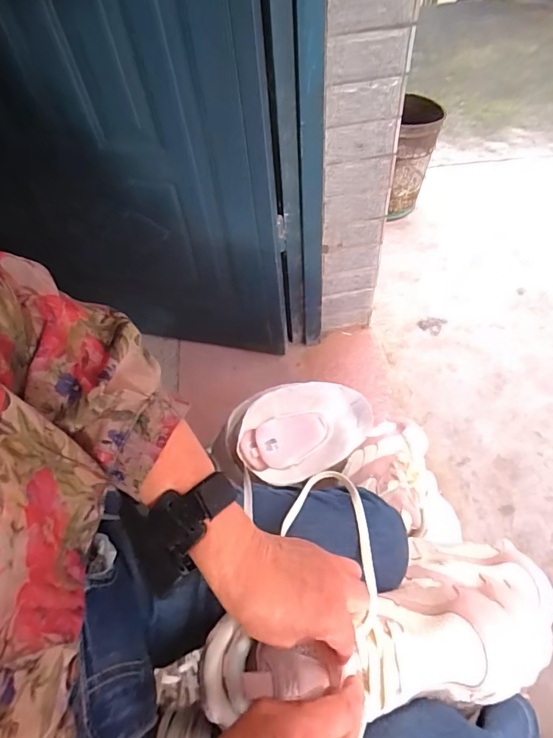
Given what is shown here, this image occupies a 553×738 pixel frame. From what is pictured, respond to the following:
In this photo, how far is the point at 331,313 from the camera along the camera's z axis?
109.4 cm

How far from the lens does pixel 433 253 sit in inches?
55.33

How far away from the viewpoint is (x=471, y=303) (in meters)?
1.26

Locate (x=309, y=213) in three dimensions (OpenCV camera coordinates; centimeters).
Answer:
(6.4, -29.7, 83.1)

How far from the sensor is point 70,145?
739 mm

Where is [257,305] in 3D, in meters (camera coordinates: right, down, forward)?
(-0.041, -0.139, 0.956)

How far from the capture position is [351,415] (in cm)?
76.1

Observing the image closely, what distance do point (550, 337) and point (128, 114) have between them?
3.754 ft

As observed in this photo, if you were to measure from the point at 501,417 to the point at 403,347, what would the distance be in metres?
0.28

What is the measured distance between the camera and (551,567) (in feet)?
2.74

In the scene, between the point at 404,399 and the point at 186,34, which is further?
the point at 404,399

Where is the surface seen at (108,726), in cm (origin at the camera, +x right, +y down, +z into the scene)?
(-10.1, 21.4, 28.1)

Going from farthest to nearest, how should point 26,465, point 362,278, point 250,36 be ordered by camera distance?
point 362,278, point 250,36, point 26,465

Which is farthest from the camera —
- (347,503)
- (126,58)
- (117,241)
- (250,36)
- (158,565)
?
(117,241)

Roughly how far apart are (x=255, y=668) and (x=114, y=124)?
751 millimetres

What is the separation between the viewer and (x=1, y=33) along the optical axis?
1.994 feet

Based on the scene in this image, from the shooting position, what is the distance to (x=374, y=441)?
726mm

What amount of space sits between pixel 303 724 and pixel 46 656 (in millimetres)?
152

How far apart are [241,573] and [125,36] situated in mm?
670

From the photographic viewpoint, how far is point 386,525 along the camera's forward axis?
42.7 centimetres

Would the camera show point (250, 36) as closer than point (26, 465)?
No

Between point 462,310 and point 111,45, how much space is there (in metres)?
1.03

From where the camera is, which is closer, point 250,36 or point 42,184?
point 250,36
